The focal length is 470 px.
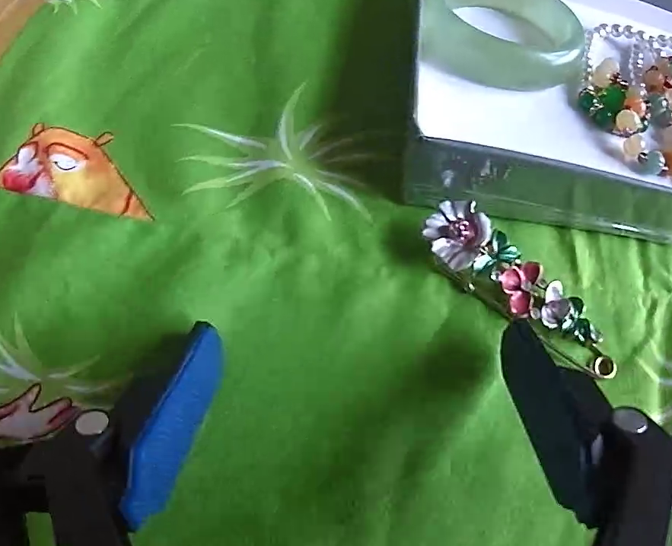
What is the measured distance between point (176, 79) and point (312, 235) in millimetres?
94

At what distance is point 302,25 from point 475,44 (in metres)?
0.08

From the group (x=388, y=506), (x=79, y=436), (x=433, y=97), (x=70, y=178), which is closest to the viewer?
(x=79, y=436)

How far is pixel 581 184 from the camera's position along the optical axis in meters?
0.12

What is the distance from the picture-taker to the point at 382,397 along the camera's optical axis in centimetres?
12.2

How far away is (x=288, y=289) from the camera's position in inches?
5.30

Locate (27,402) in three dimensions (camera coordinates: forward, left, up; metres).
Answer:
(0.116, 0.093, -0.042)

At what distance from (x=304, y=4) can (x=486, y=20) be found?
89 millimetres

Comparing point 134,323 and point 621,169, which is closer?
point 134,323

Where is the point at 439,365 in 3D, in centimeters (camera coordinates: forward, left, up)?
(12.6, -2.8, -2.6)

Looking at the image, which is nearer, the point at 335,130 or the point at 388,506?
the point at 388,506

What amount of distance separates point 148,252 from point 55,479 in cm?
8.5

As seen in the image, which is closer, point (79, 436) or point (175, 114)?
point (79, 436)

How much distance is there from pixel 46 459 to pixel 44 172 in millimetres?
120

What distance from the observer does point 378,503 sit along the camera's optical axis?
0.362ft

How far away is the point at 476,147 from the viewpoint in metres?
0.12

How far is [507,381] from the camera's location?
112 mm

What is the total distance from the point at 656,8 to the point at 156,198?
29.0 centimetres

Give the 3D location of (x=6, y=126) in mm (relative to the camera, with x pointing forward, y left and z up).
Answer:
(156, 142, 56)

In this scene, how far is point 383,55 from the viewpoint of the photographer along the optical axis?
0.18 m

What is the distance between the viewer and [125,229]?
141 millimetres

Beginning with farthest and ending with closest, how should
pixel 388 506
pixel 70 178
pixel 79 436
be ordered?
pixel 70 178 > pixel 388 506 > pixel 79 436

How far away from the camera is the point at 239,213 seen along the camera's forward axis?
0.475ft
